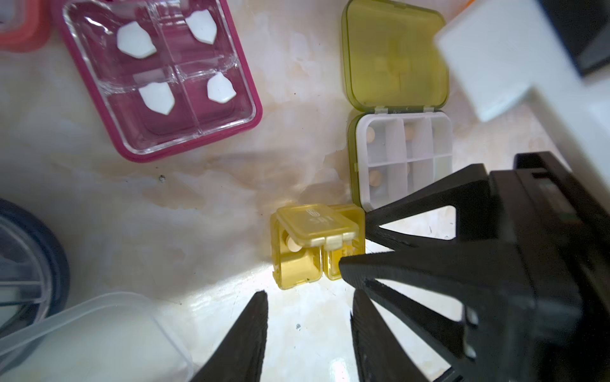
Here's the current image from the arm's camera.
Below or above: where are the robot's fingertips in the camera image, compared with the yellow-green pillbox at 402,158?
In the camera image, the robot's fingertips are below the yellow-green pillbox at 402,158.

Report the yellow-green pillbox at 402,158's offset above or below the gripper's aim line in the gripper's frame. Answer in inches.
You'd move 1.1 in up.

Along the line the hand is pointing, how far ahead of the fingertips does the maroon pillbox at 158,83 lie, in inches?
1.9 in or so.

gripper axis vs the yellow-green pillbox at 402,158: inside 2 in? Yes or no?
No

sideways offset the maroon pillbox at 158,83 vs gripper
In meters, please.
Should be 0.070 m to the left.

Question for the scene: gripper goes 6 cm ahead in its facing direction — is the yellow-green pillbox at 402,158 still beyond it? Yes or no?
Yes

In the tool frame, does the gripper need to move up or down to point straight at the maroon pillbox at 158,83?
You'd move up.

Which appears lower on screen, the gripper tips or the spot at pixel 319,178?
The gripper tips are lower in the picture.

